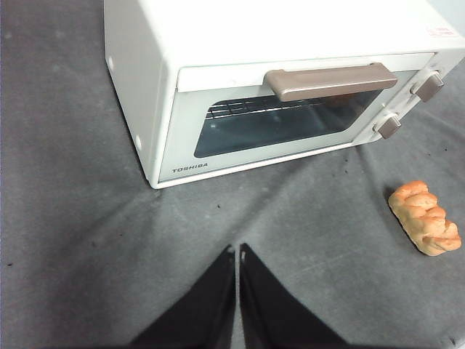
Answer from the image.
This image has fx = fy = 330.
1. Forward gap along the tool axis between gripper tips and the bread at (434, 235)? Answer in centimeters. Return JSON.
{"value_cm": 26.4}
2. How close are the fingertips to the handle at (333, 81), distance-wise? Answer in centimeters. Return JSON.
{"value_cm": 19.9}
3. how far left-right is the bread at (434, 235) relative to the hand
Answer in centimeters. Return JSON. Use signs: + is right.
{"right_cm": 25.7}
